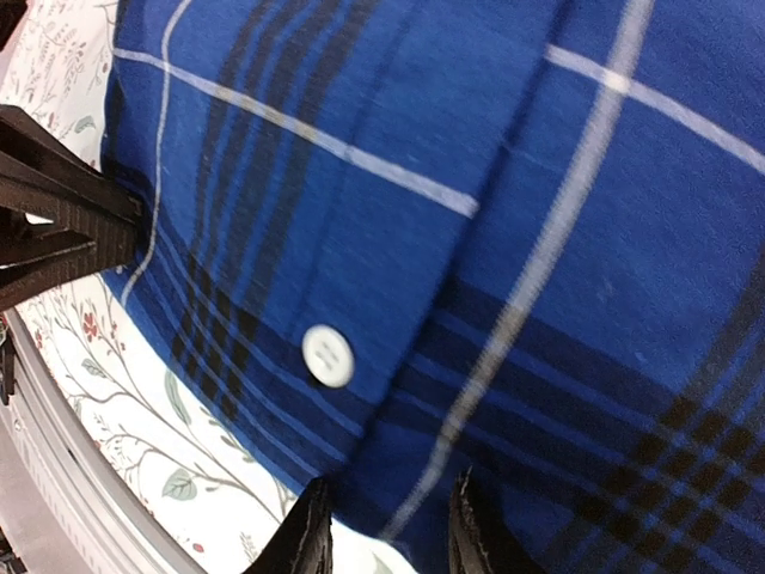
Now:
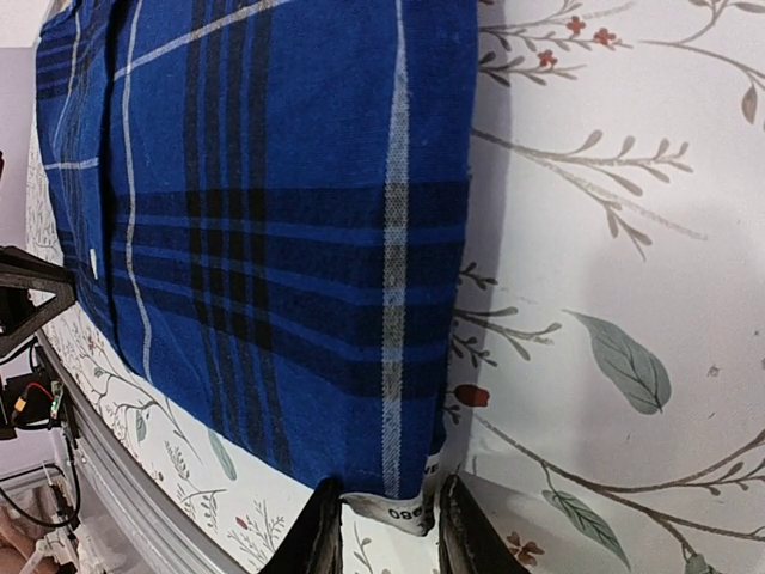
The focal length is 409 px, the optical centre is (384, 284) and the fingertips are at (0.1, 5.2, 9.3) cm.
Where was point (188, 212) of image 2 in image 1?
[663, 418]
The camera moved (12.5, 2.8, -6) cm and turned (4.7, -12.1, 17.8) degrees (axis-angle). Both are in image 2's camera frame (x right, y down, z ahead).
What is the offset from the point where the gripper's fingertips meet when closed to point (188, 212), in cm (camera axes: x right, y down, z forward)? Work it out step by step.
Match in image 1: (663, 418)
Lens distortion: too large to triangulate
Depth ≈ 10.5 cm
Right of the camera ≈ -5.6 cm
Down from the camera ≈ -2.0 cm
Offset = (right, down, depth) − fingertips = (-5.6, -2.0, 10.5) − (0.1, 5.2, 9.3) = (-5.7, -7.2, 1.2) cm
Is that point where the fingertips would close? no
